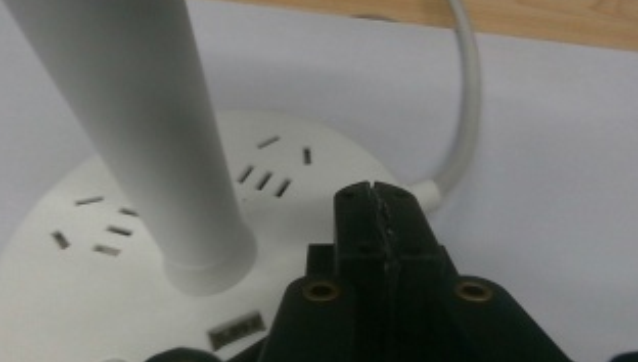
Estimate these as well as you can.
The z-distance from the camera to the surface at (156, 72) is 7 centimeters.
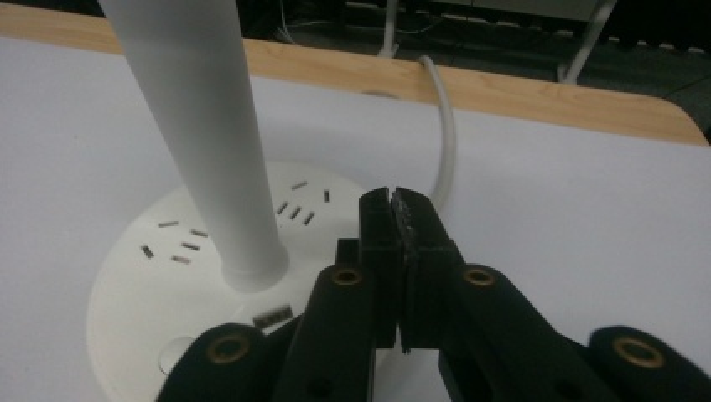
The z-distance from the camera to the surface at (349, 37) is 163 centimeters.
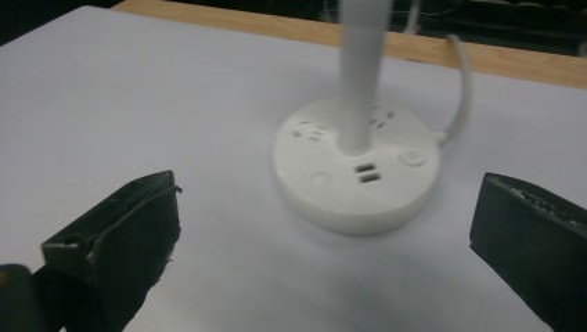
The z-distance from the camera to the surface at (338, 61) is 33 centimeters.
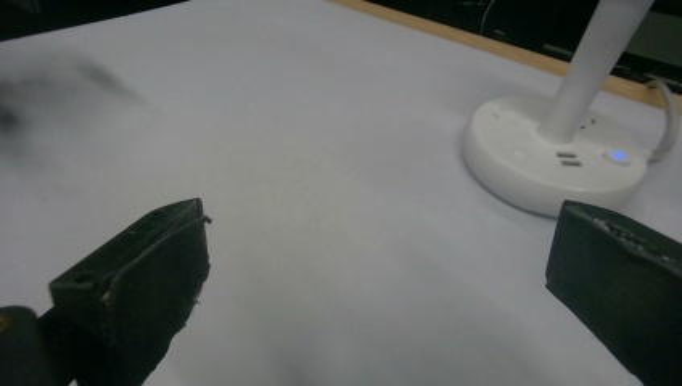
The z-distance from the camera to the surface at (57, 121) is 30 centimeters.
